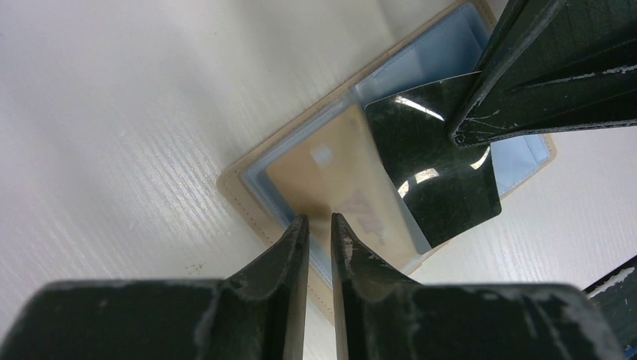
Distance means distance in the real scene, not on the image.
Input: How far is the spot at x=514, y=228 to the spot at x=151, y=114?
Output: approximately 20.2 centimeters
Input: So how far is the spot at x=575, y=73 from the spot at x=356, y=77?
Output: approximately 8.5 centimeters
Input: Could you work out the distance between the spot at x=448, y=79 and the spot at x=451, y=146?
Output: approximately 3.4 centimeters
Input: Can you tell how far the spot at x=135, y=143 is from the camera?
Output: approximately 14.0 centimeters
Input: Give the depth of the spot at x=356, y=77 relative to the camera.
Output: approximately 15.4 centimeters
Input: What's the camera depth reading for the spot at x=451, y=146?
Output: approximately 16.0 centimeters
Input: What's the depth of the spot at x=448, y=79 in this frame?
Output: approximately 14.1 centimeters
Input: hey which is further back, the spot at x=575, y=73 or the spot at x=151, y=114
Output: the spot at x=151, y=114
